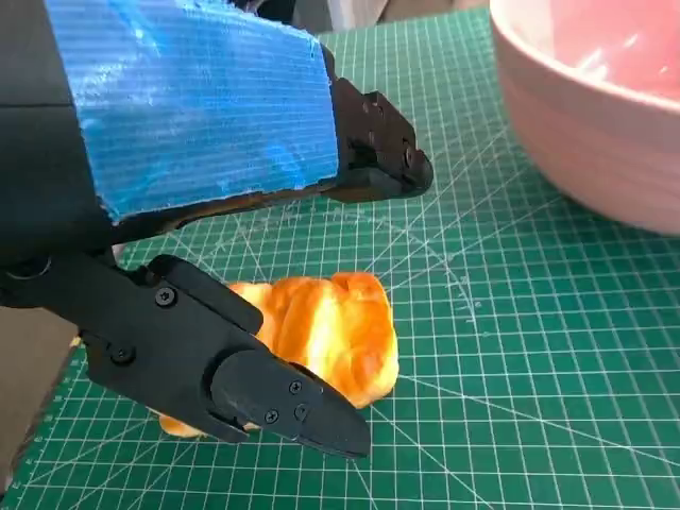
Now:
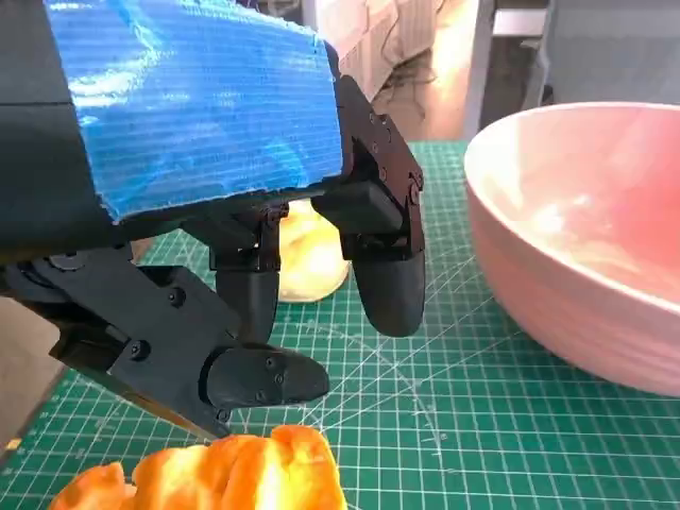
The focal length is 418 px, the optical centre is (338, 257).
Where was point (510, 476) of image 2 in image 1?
[547, 335]
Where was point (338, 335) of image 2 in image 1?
[365, 219]
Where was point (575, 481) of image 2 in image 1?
[616, 335]
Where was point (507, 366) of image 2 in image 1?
[544, 233]
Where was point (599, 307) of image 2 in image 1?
[648, 137]
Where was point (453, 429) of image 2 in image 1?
[487, 297]
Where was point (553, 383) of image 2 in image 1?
[594, 245]
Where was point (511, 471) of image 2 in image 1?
[548, 330]
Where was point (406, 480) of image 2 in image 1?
[441, 346]
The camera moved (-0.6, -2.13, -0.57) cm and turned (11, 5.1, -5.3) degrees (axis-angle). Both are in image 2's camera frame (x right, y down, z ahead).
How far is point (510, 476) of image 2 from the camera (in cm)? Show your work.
Match in image 1: (547, 335)
Lens distortion: small
Without the rotation = (547, 335) rotated by (-11, -5.1, 5.3) degrees = (501, 435)
Disparity in y = 435 - 476 = -41 px
Pixels from centre = 435 - 257 = 178 px
Depth = (focal length * move down - pixels from centre * move ahead) / disparity = (418 * (-2.13) - 178 * (-0.57)) / (-41) = (-890.34 - (-101.46)) / (-41) = -788.88 / (-41) = 19.2 cm
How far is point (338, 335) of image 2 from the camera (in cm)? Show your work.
Match in image 1: (365, 219)
Lens distortion: small
Without the rotation = (365, 219) rotated by (-11, -5.1, 5.3) degrees = (327, 300)
Disparity in y = 300 - 335 = -35 px
Pixels from centre = 300 - 257 = 43 px
Depth = (focal length * move down - pixels from centre * move ahead) / disparity = (418 * (-2.13) - 43 * (-0.57)) / (-35) = (-890.34 - (-24.51)) / (-35) = -865.83 / (-35) = 24.7 cm
